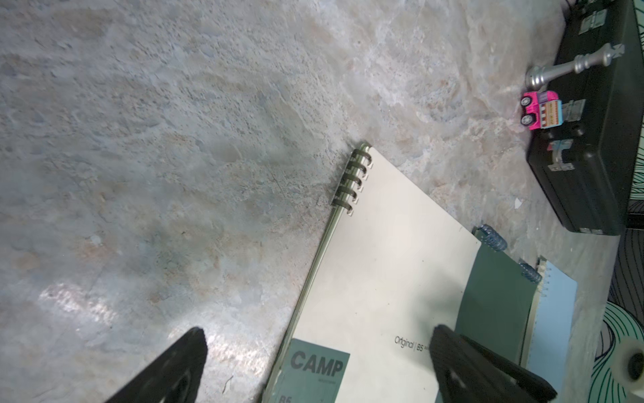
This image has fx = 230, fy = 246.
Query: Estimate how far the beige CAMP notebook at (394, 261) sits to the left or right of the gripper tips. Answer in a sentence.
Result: The sideways correction needed to align the end effector with the beige CAMP notebook at (394, 261) is 6.8 cm right.
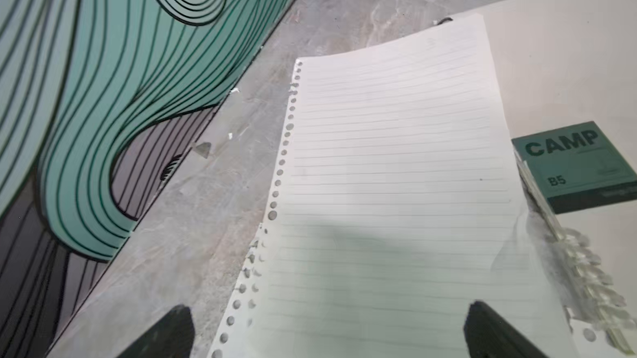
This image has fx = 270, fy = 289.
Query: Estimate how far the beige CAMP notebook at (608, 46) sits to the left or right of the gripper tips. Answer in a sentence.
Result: The sideways correction needed to align the end effector with the beige CAMP notebook at (608, 46) is 22.3 cm right.
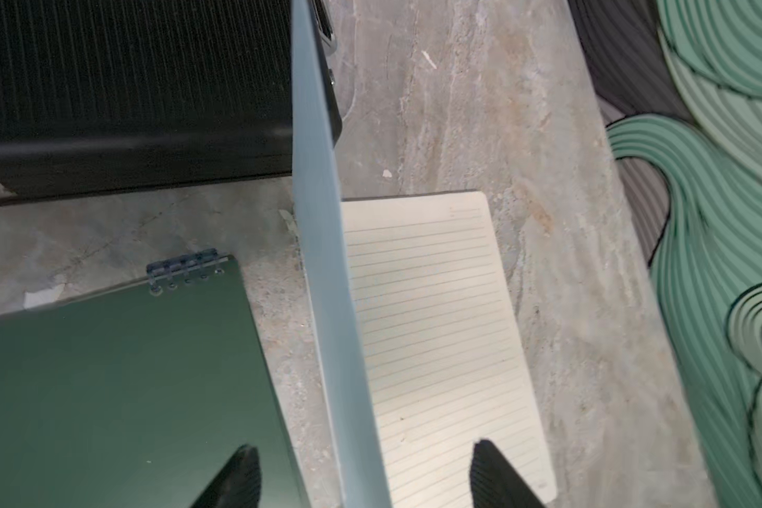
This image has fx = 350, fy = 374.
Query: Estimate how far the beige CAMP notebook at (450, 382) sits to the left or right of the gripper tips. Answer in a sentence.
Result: The sideways correction needed to align the end effector with the beige CAMP notebook at (450, 382) is 7.0 cm right.
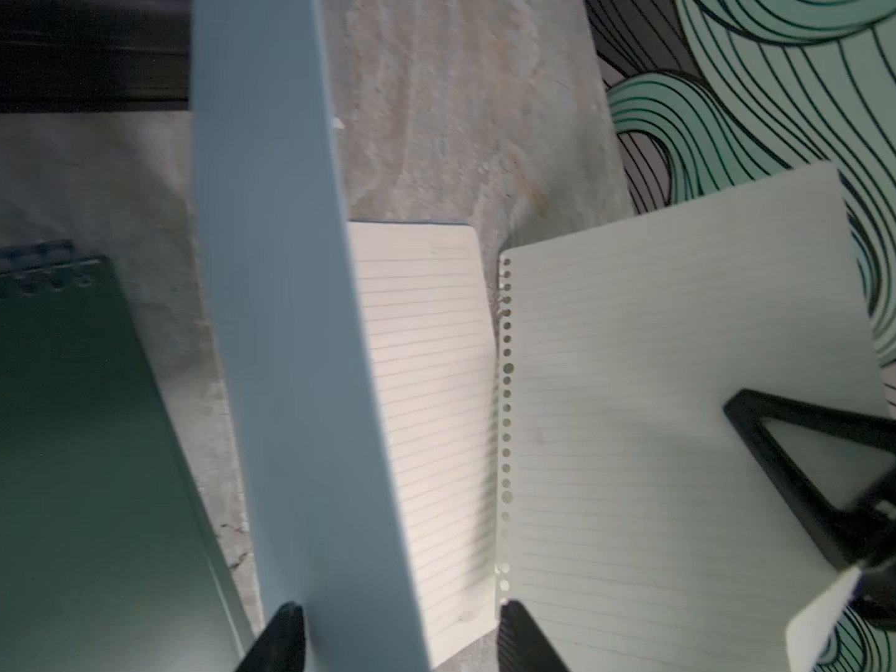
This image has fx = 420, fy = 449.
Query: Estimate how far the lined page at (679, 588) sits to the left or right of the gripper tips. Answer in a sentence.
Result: The sideways correction needed to align the end effector with the lined page at (679, 588) is 14.9 cm right.
